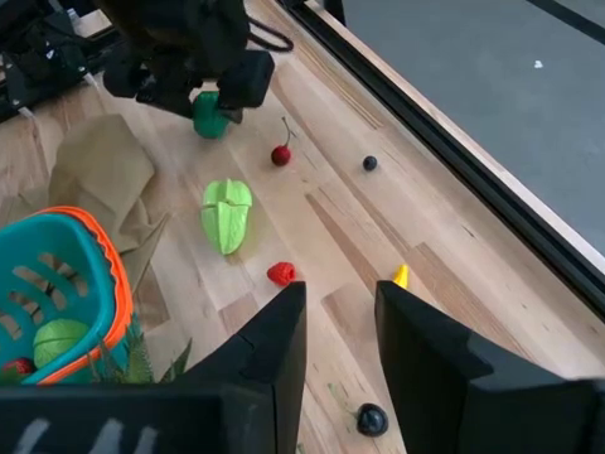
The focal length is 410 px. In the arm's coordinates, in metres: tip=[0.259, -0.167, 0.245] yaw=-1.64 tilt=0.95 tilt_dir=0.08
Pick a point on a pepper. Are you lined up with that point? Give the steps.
Pepper: pixel (208, 116)
Going straight down, the gripper lands at: (382, 423)
Gap right in the image ≈ -0.170 m
Gap up in the image ≈ 0.327 m
Image right, in the arm's axes = (cos(yaw), sin(yaw)) = (cos(-1.64), sin(-1.64)) = (-0.069, -0.998)
Image up, in the arm's axes = (-sin(yaw), cos(yaw)) = (0.998, -0.069)
Move = gap right · image right + gap up · image up = -0.170 · (-0.069, -0.998) + 0.327 · (0.998, -0.069) = (0.338, 0.147) m
New position = tip + move = (0.259, -0.167) + (0.338, 0.147) = (0.597, -0.020) m
Length of the move = √(0.338² + 0.147²) = 0.369 m
Lined up (within 0.02 m)? 0.369 ≥ 0.02, so no
